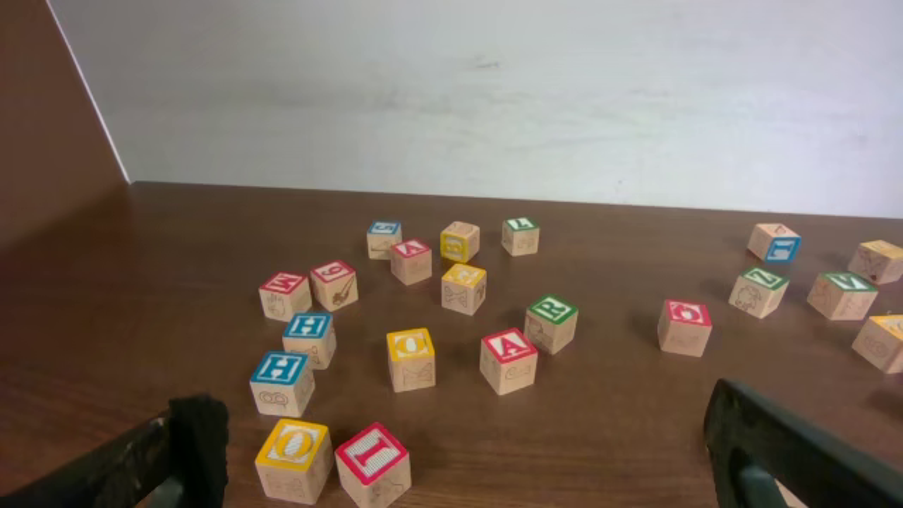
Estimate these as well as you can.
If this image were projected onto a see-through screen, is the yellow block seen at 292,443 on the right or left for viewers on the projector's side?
left
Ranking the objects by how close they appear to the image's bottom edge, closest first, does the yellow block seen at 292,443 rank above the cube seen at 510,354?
yes
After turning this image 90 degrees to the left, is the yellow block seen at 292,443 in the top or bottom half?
bottom
